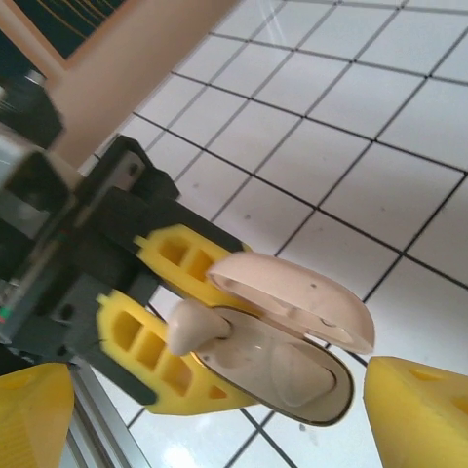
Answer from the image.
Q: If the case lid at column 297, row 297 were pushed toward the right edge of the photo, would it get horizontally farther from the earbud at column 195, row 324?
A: yes
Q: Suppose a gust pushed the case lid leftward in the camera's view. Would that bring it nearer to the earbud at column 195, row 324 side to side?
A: yes
